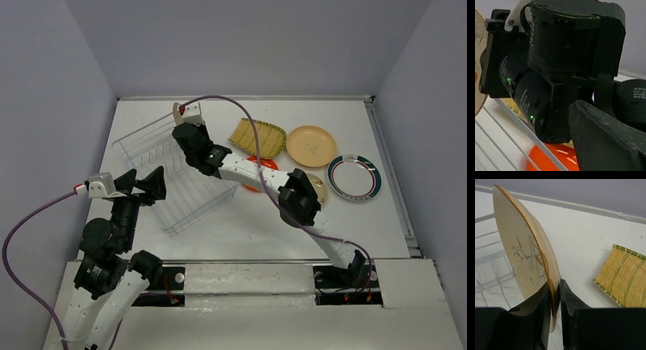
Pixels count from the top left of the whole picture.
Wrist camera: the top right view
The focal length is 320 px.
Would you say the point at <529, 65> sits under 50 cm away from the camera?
Yes.
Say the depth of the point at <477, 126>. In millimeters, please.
567
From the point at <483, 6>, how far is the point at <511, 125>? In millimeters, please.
316
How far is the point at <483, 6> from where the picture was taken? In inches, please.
29.5
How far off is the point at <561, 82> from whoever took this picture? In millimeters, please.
248
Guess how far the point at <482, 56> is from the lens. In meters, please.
0.345
